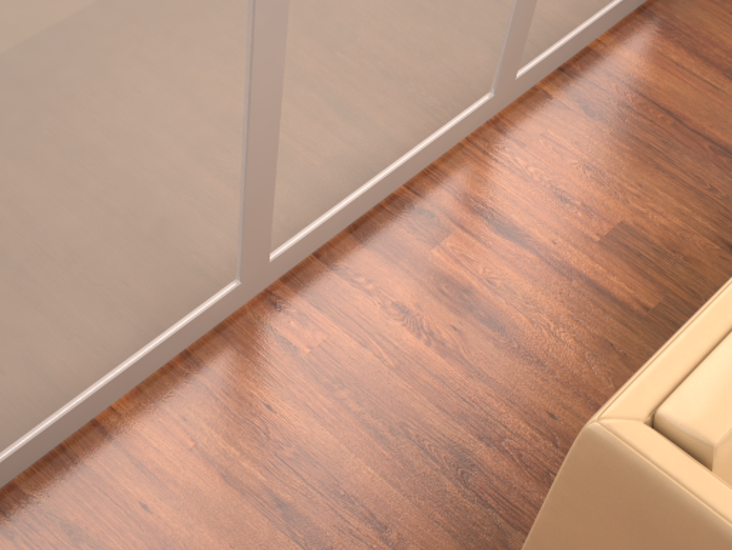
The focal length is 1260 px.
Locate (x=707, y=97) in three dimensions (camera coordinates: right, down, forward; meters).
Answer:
(1.06, -0.55, 3.97)

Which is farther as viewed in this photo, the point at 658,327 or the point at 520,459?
the point at 658,327

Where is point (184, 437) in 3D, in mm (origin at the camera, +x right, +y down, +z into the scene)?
(-435, 390, 2993)

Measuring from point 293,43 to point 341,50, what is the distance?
202 millimetres

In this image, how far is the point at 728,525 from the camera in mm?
2097

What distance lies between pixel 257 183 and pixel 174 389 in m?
0.56

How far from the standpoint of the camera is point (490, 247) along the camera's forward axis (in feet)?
11.4

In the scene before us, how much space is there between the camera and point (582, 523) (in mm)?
2368

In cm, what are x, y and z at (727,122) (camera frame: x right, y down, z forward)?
(110, -46, 391)

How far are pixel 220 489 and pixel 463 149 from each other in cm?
133

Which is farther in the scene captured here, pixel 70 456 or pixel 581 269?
pixel 581 269

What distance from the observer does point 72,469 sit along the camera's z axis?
2906 mm

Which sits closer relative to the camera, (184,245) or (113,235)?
(113,235)

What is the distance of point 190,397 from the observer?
10.1 ft

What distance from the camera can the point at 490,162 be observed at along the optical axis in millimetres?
3687

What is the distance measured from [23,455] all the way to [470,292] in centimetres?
124

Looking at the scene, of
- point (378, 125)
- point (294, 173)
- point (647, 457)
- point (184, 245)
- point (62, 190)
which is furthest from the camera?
point (378, 125)

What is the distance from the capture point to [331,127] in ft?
9.98

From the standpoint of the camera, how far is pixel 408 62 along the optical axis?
3.15 metres

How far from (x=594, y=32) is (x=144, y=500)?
2095 millimetres

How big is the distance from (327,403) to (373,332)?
0.26m

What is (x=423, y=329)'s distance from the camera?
3.28 metres

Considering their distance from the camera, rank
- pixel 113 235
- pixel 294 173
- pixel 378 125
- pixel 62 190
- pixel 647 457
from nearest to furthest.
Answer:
1. pixel 647 457
2. pixel 62 190
3. pixel 113 235
4. pixel 294 173
5. pixel 378 125
